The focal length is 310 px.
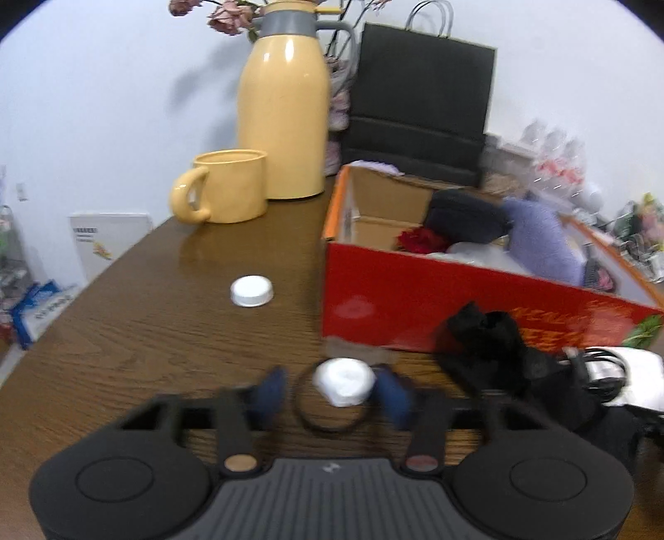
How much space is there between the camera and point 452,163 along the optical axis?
1.673 feet

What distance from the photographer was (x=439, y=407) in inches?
3.46

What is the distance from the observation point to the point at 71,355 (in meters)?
0.160

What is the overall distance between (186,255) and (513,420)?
299 mm

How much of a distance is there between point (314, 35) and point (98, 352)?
1.523ft

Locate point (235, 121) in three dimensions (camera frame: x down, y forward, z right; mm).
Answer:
(-415, 608, -226)

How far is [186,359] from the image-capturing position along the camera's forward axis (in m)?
0.177

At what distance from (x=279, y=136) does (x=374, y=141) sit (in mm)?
218

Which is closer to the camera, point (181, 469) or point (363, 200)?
point (181, 469)

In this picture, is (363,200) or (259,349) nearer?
(259,349)

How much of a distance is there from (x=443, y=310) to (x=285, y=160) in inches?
12.77

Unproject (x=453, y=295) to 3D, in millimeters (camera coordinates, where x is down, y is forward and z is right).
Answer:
(-3, 167, 69)

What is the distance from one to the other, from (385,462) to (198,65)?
82.5 centimetres

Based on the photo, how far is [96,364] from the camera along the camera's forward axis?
16.0 centimetres

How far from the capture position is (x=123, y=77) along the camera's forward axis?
52.8 cm

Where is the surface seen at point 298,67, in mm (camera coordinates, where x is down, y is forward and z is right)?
(-313, 327, -47)

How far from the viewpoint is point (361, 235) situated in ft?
1.124

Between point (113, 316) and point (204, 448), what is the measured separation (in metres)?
0.146

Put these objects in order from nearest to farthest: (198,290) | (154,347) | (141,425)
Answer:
(141,425) < (154,347) < (198,290)

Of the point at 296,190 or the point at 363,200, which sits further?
the point at 296,190

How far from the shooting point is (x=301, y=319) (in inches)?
8.61

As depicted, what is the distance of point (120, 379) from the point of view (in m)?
0.156

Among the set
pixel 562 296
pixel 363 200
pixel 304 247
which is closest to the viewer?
pixel 562 296
